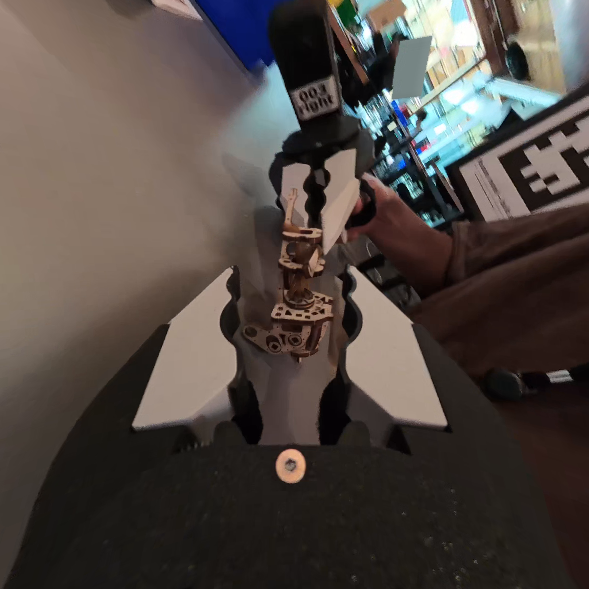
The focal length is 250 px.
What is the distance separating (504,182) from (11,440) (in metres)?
0.745

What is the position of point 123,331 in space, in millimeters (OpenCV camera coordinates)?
(-82, 18, 119)

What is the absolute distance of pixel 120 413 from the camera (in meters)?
0.063

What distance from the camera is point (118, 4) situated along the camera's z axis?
0.685 ft

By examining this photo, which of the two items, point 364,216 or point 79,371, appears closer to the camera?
point 79,371

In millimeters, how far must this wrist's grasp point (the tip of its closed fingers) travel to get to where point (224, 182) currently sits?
128

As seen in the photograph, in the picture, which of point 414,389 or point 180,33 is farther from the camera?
point 180,33

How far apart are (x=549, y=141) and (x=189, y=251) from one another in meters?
0.702

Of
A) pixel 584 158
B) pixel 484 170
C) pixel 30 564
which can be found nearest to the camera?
pixel 30 564

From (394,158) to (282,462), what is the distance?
16.921 ft

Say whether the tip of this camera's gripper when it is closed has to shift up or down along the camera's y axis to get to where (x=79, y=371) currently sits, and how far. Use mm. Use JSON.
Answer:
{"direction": "down", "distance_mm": 46}

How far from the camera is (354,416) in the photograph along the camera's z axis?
0.073 metres

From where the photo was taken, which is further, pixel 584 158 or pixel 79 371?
pixel 584 158

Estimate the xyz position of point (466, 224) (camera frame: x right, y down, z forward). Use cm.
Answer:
(26.7, -10.9, 38.4)

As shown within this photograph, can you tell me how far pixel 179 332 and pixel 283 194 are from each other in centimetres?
14.6

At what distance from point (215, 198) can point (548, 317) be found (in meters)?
0.354

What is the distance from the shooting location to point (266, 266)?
8.71 inches

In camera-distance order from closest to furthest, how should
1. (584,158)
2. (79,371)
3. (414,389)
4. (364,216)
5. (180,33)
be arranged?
1. (414,389)
2. (79,371)
3. (364,216)
4. (180,33)
5. (584,158)

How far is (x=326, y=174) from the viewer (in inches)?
7.83

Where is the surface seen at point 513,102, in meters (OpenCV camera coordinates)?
(3.978, -3.494, 4.485)

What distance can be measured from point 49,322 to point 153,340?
0.179 ft

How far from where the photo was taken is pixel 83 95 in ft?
0.498

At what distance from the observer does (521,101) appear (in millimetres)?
4354

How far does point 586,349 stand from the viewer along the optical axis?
0.231m

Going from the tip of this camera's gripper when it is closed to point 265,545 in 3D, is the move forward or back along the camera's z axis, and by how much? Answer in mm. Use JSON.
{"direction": "back", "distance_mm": 113}

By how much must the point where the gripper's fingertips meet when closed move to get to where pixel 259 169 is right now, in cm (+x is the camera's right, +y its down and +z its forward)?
(-4.0, -12.6, 12.6)

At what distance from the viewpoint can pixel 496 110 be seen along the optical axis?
458.9cm
